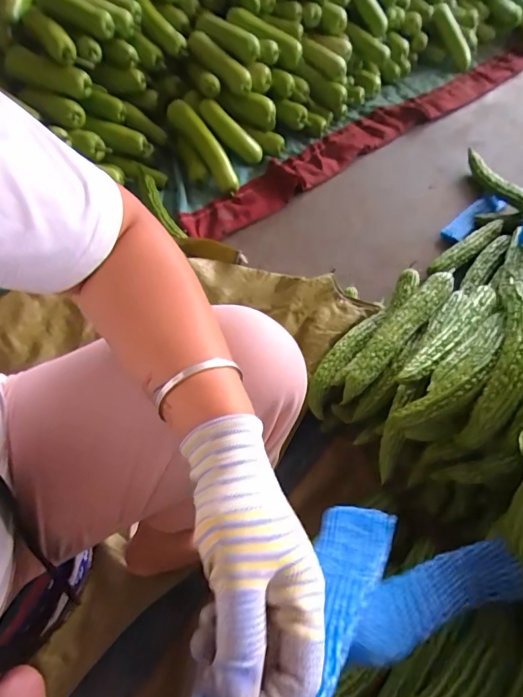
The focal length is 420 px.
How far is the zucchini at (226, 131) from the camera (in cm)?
111.6
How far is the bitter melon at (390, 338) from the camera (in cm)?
71.4
